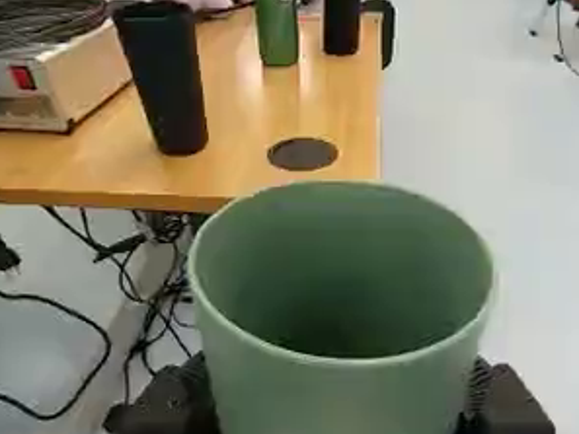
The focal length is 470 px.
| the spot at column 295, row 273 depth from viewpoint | 162 mm |
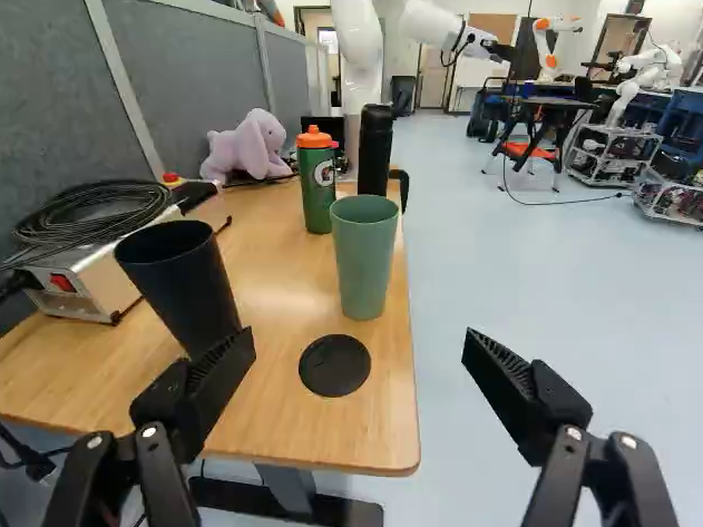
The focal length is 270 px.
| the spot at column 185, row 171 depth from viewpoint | 808 mm |
